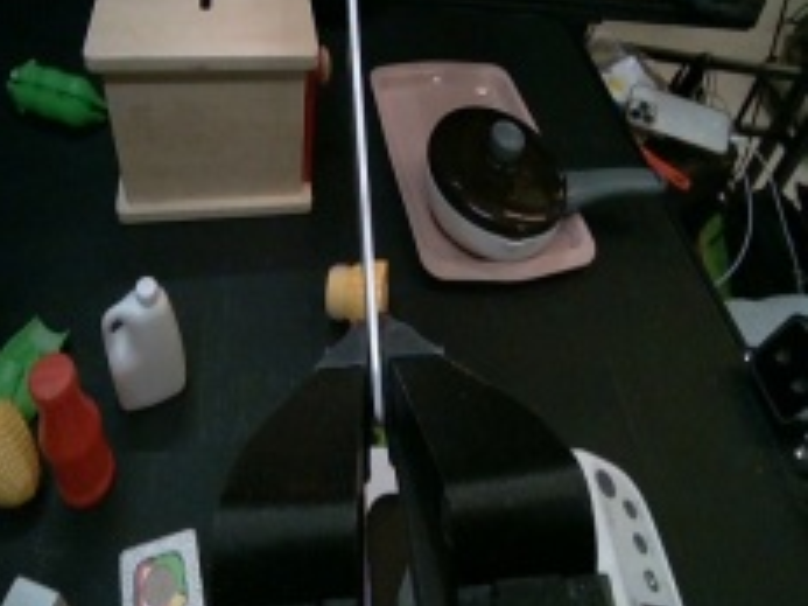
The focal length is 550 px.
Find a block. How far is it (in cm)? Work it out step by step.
Pixel: (162, 600)
Edge pixels: (124, 602), (201, 598)
Size in pixels = √((201 − 124)² + (602 − 598)²) = 77 px
Actual size ≈ 3.0 cm
Distance = focal length × actual size ÷ size in pixels = 550 × 3.0 ÷ 77 = 21.4 cm
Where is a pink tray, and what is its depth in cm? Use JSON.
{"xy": [410, 96], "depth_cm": 42.9}
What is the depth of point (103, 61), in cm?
28.1
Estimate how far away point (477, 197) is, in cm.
33.0
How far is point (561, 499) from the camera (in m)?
0.072
